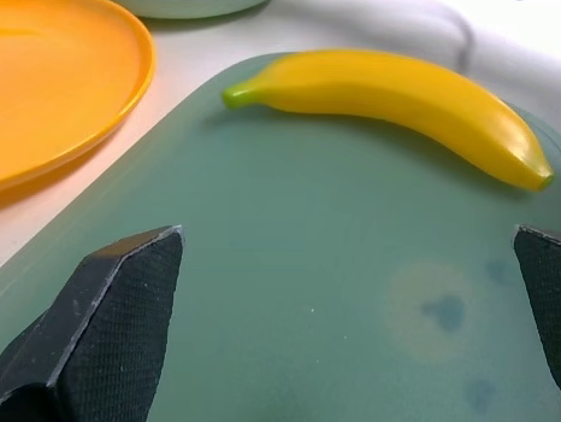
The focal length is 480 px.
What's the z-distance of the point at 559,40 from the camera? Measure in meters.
0.34

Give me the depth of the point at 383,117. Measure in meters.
0.24

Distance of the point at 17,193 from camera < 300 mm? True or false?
true

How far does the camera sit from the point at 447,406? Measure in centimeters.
15

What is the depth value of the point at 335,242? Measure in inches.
8

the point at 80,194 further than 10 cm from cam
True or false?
true

